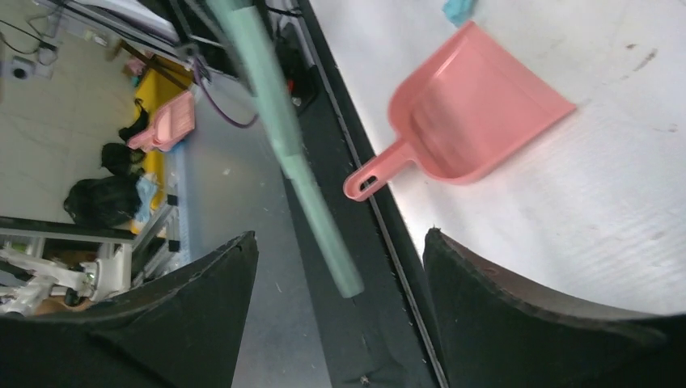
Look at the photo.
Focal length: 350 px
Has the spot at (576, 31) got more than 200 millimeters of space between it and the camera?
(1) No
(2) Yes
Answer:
2
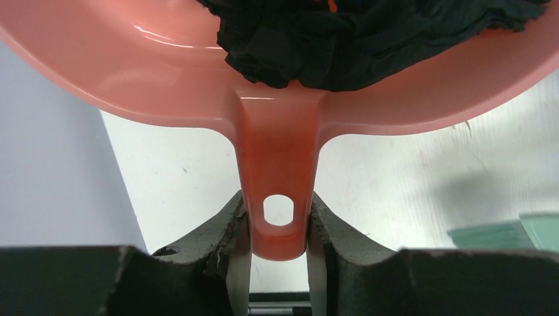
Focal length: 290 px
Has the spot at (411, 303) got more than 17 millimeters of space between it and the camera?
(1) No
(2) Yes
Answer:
2
